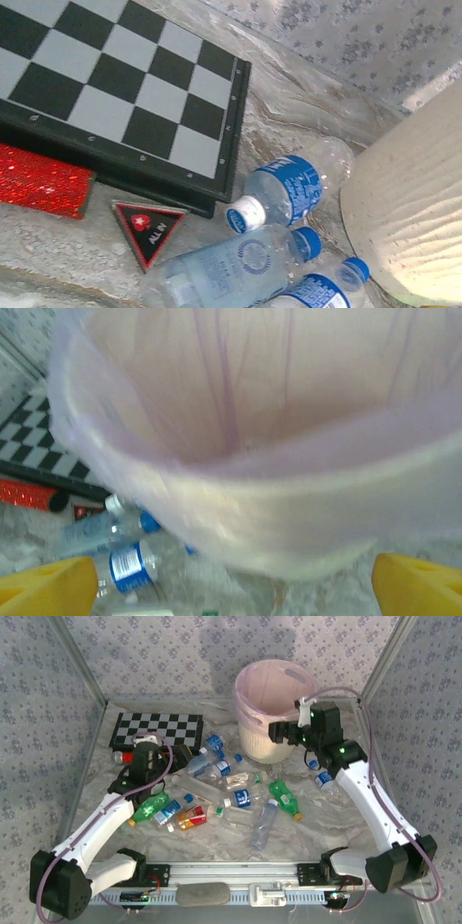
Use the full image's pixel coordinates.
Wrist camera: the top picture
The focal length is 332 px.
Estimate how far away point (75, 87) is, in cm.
25.5
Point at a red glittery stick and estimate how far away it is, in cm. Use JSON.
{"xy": [20, 175], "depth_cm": 21.6}
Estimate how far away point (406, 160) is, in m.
0.34
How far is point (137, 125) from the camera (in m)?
0.27
